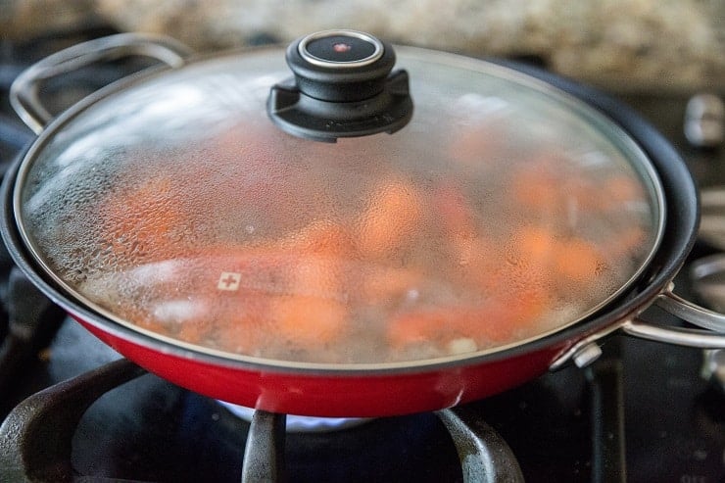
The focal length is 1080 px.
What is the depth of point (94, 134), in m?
0.525
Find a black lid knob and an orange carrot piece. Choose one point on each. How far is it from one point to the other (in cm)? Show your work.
Black lid knob: at (341, 88), depth ~ 48.7 cm
Orange carrot piece: at (389, 218), depth ~ 46.9 cm
Difference across the image ~ 6.3 cm
Depth difference = 48.7 - 46.9 = 1.8 cm
Straight-line distance = sqrt(difference across the image**2 + depth difference**2) = sqrt(6.3**2 + 1.8**2) = 6.6 cm
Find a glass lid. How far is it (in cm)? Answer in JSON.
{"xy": [343, 209], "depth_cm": 47.1}
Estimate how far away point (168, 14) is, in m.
0.777
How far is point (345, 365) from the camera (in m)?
0.428
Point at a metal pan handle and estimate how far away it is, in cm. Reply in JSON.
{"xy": [82, 59], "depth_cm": 62.7}
